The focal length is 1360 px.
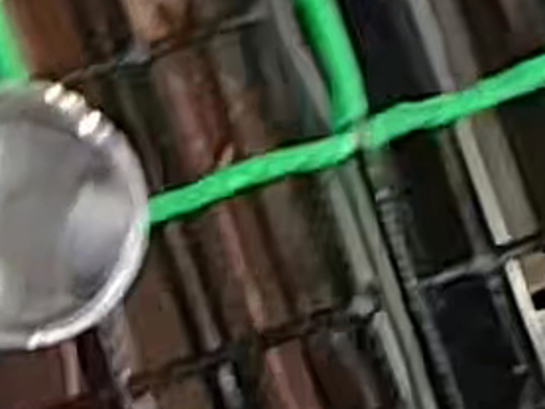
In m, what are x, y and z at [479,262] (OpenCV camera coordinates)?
(0.103, 0.029, 0.690)

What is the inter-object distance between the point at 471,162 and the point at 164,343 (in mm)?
178

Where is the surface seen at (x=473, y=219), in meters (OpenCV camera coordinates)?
(0.100, 0.008, 0.692)

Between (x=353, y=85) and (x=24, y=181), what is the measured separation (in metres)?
0.147

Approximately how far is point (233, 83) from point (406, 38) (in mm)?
125

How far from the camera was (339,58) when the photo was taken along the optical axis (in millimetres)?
593

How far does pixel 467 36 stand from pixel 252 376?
0.251m

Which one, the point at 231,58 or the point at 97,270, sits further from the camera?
the point at 231,58

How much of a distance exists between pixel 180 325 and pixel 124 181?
7.64 inches

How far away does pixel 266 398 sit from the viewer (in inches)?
26.82

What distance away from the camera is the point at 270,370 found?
68.2 centimetres

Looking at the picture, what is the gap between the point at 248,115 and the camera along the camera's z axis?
2.554 feet

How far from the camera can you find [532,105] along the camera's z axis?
81.9 centimetres

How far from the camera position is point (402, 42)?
693mm

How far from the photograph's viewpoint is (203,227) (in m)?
0.680

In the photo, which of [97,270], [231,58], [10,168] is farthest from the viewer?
[231,58]

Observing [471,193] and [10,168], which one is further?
[471,193]

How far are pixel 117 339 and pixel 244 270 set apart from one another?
0.074m

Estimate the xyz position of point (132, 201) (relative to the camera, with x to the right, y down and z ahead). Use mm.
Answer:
(-51, -1, 491)

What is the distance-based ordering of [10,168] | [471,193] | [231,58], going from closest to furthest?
[10,168] < [471,193] < [231,58]

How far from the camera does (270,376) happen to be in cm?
68.2

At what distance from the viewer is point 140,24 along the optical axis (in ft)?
2.196
